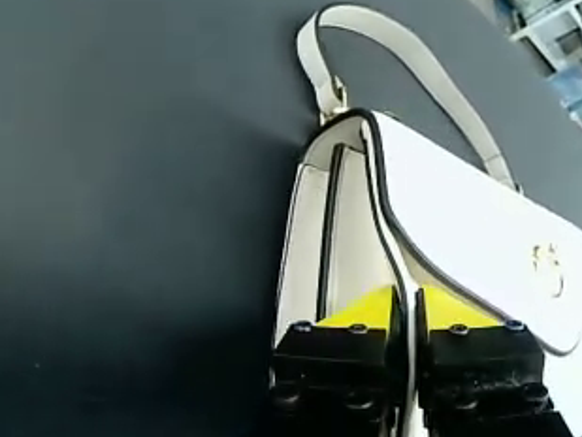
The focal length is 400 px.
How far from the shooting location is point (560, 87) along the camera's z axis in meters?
2.528

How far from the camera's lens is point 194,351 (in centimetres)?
13.2

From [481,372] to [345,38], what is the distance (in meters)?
0.206

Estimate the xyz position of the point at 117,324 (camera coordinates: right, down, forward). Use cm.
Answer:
(-5.9, 3.6, 12.1)

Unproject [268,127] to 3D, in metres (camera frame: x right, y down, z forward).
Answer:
(-0.011, -0.040, 0.176)

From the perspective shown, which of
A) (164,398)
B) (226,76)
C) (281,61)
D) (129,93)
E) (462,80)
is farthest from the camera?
(462,80)

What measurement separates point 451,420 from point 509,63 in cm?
42.7

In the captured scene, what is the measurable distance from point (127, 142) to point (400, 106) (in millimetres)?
164

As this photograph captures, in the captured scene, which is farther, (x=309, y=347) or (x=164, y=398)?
(x=164, y=398)

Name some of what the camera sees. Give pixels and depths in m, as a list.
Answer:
- handbag [464,226]: 0.137 m
- strap [413,51]: 0.239 m

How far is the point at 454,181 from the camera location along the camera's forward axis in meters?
0.145

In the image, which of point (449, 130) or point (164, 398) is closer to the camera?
point (164, 398)

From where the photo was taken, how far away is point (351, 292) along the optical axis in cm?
14.8

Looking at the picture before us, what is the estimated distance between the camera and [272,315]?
151 mm

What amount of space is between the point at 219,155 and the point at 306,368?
0.100 m

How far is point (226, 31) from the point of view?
0.582 feet

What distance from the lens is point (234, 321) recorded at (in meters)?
0.143

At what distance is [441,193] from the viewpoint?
137mm
